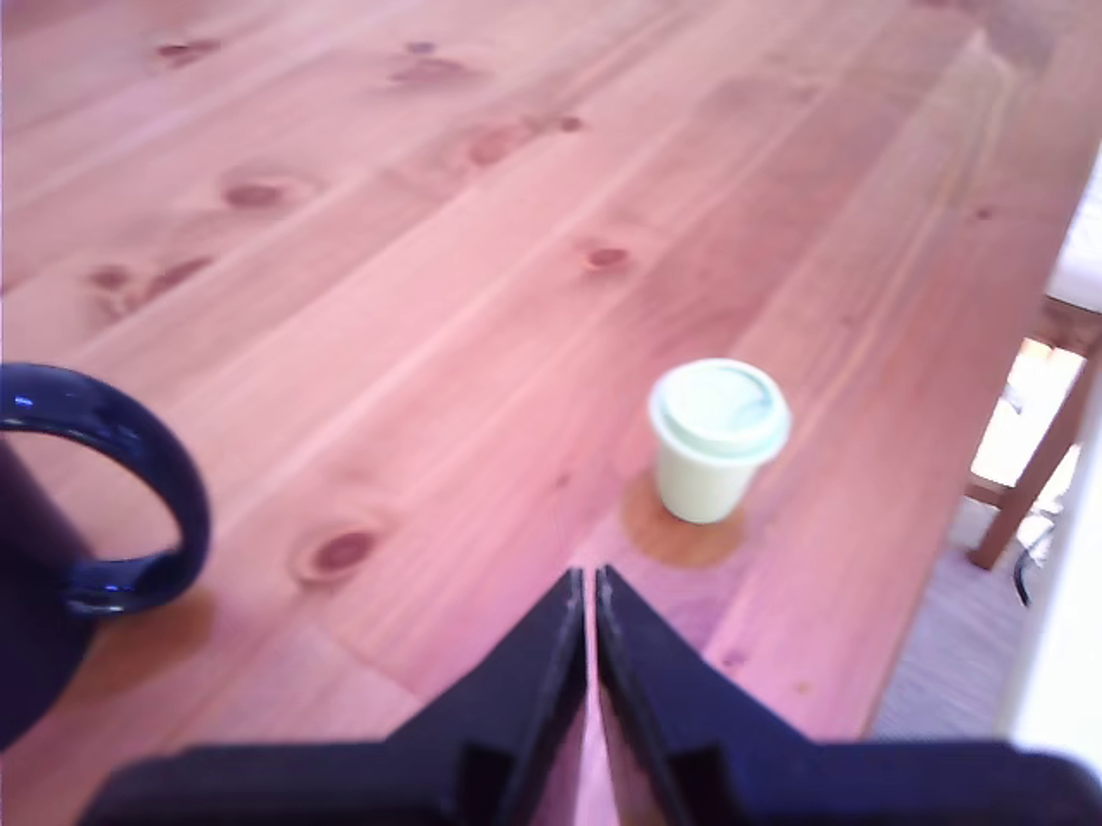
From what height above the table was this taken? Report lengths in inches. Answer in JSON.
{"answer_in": 7.7}
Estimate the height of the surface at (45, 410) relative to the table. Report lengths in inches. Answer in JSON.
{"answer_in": 3.0}
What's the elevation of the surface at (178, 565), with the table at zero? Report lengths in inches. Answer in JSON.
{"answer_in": 0.8}
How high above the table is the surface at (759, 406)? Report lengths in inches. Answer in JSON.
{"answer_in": 1.6}
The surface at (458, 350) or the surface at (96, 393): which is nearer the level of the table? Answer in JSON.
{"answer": "surface at (458, 350)"}
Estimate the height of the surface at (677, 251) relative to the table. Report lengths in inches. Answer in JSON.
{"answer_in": 0.0}
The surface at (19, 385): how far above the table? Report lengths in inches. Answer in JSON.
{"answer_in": 3.2}
